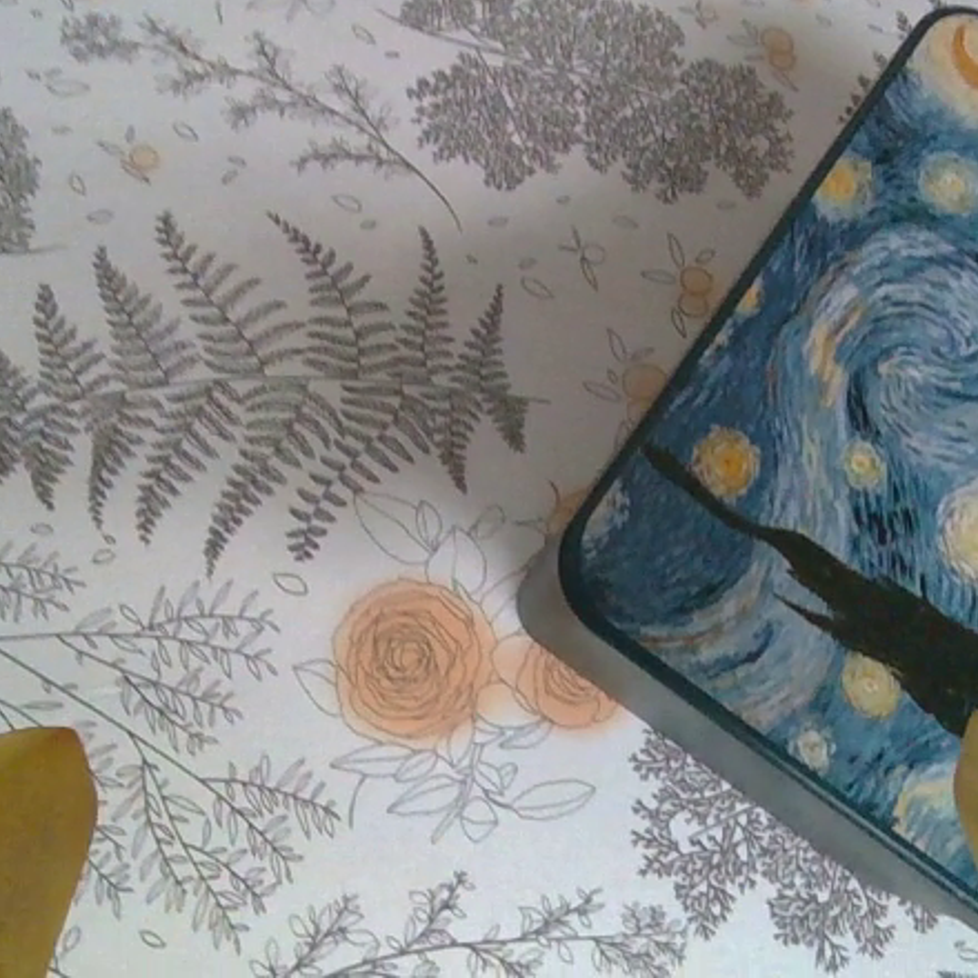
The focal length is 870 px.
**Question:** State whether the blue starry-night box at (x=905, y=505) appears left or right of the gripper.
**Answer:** Right.

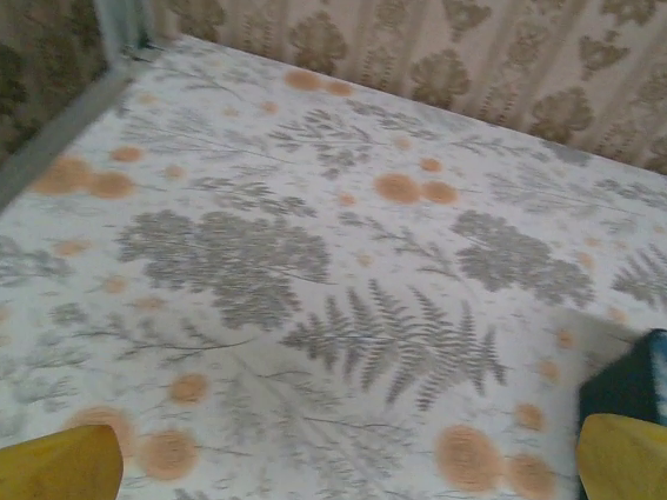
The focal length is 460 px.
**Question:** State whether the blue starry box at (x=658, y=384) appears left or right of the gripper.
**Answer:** Right.

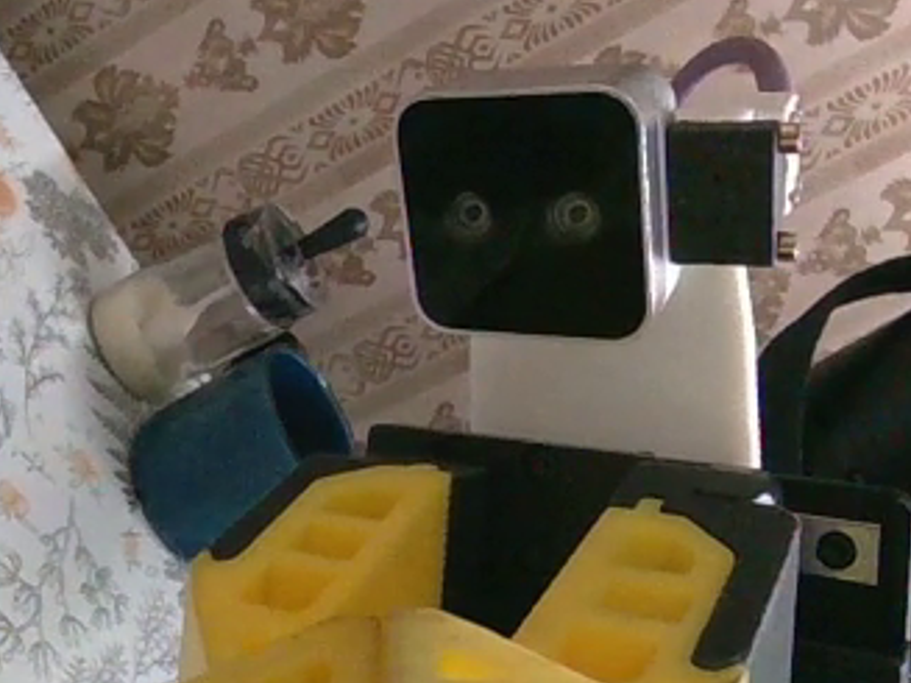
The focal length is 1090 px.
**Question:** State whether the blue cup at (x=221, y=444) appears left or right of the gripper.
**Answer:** Left.

